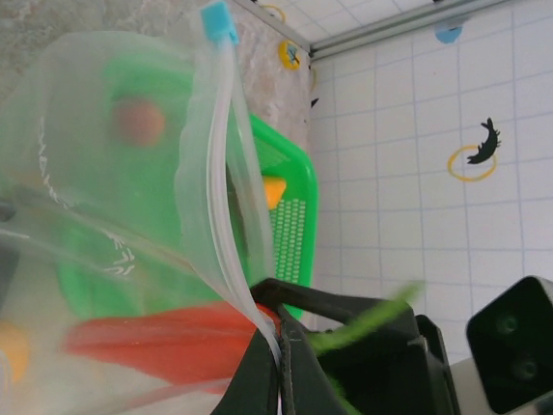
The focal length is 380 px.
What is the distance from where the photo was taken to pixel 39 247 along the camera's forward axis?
12.45 inches

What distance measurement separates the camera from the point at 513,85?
0.660 meters

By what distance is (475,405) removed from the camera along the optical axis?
152mm

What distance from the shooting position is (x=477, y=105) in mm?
691

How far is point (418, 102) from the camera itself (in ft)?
2.462

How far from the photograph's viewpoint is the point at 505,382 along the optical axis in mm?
142

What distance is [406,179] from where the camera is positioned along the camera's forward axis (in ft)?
2.491

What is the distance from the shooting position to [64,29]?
38.6cm

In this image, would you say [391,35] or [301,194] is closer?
[301,194]

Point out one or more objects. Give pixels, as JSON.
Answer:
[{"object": "zipper", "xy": [217, 170]}]

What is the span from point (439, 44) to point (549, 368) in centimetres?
73.9

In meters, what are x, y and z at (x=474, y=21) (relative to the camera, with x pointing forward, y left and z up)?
(0.697, -0.365, 0.343)

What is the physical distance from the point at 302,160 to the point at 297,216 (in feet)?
0.291

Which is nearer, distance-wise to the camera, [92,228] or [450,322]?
[92,228]

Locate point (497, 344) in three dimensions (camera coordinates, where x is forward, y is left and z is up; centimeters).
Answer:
(15.1, -8.9, -5.5)

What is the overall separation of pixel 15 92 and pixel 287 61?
49.3 centimetres

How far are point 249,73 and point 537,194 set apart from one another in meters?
0.526

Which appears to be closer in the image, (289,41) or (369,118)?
(289,41)
